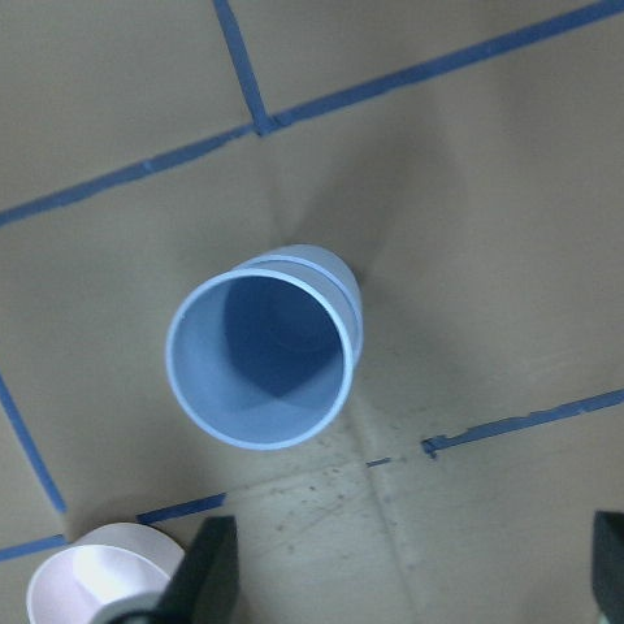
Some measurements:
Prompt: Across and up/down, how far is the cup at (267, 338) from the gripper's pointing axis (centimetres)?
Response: Left 7.5 centimetres, up 2.2 centimetres.

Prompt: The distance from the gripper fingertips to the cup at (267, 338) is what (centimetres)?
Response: Approx. 23.0 centimetres.

